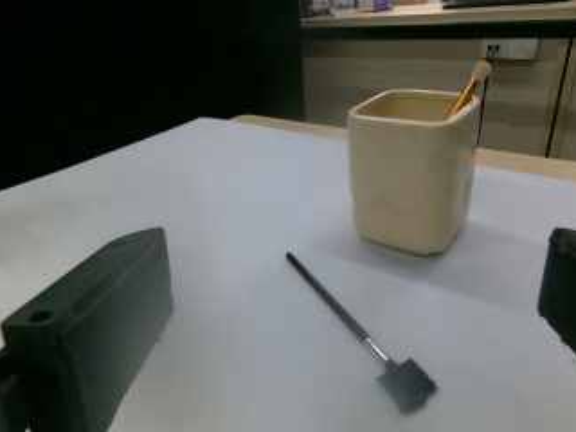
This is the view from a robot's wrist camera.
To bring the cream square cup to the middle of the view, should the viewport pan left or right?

Right

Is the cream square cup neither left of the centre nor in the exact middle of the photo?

Yes

